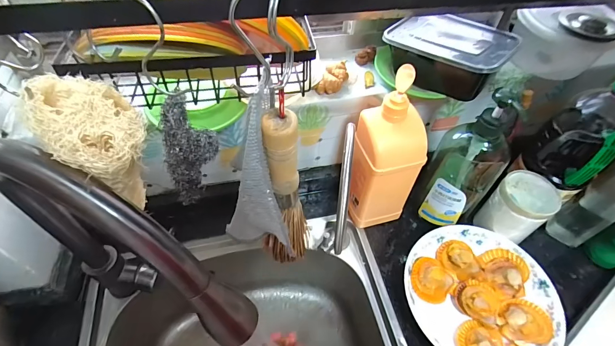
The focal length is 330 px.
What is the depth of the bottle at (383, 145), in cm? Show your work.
Edges: (402, 65), (387, 222)
True size: about 24.2 cm
Size in the image = sqrt((402 - 387)^2 + (222 - 65)^2) = 158 px
Distance from the camera = focal length * true size / size in the image = 330 * 24.2 / 158 = 50.5 cm
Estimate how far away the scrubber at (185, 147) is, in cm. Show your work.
Edges: (180, 91), (198, 199)
True size: about 8.3 cm
Size in the image = sqrt((198 - 180)^2 + (199 - 91)^2) = 109 px
Distance from the camera = focal length * true size / size in the image = 330 * 8.3 / 109 = 25.1 cm
